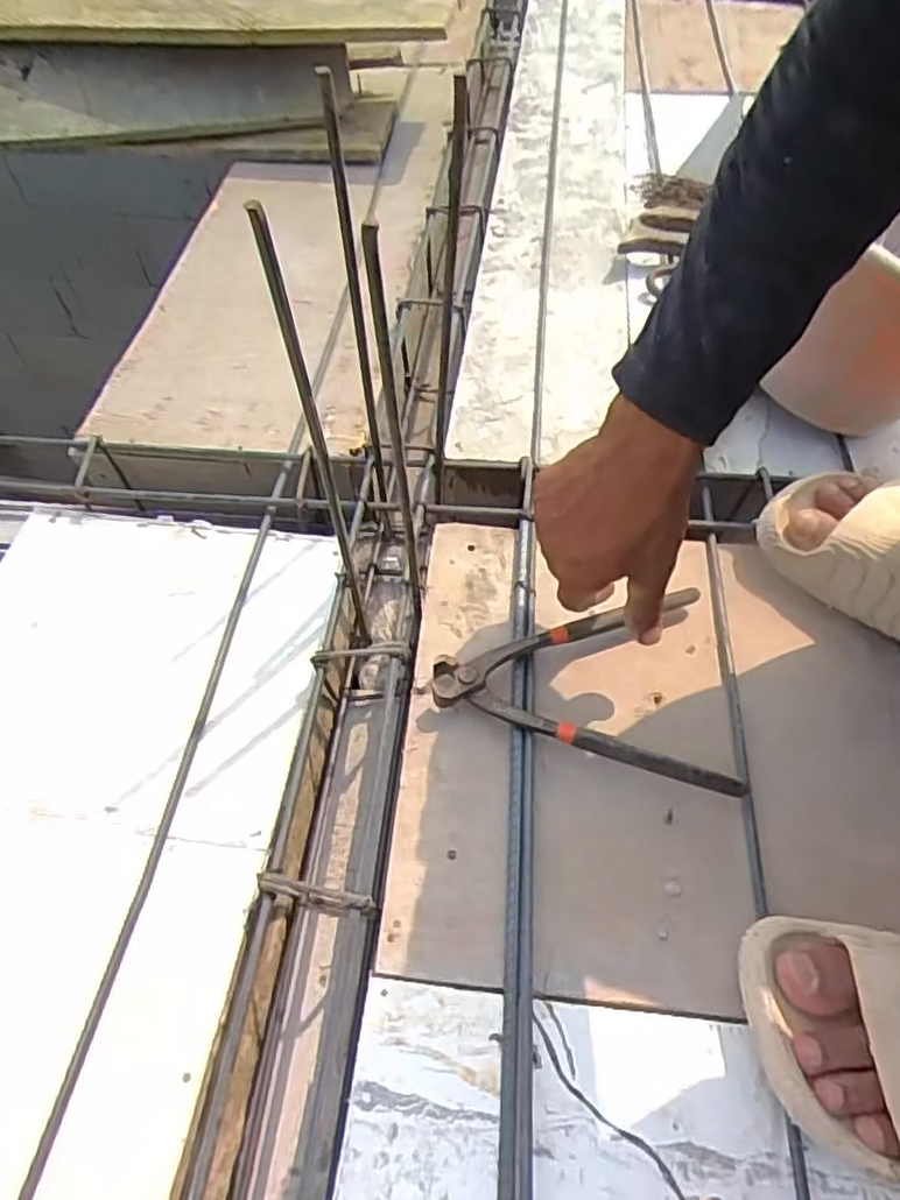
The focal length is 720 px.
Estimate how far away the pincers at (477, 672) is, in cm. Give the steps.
Opposite edges: (434, 664), (744, 794)
Real size ≈ 23.9 cm
Size in pixels = √((744 - 434)² + (794 - 664)²) = 336 px
Depth = focal length × real size / size in pixels = 720 × 23.9 / 336 = 51.2 cm
